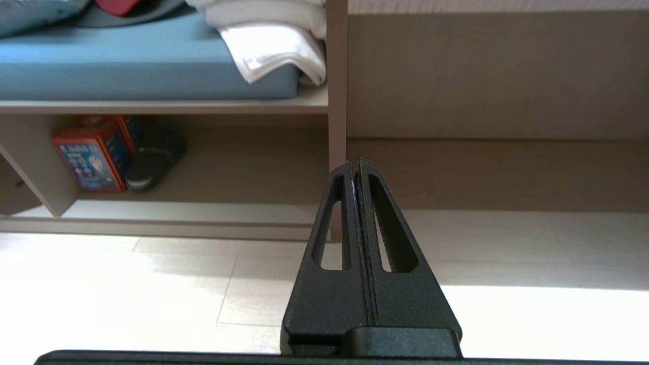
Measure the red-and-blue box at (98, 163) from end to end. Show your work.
True size ~ 19.9 cm
Opposite edges: (82, 126), (110, 191)
Apparent size = sqrt((110 - 82)**2 + (191 - 126)**2) = 71 px
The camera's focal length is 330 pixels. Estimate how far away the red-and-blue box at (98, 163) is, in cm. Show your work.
Distance = focal length * true size / apparent size = 330 * 19.9 / 71 = 92.5 cm
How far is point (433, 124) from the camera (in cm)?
123.9
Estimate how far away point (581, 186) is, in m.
1.073
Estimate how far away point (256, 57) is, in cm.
62.4
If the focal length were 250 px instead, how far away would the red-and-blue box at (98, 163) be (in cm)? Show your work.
Distance = focal length * true size / apparent size = 250 * 19.9 / 71 = 70.1 cm
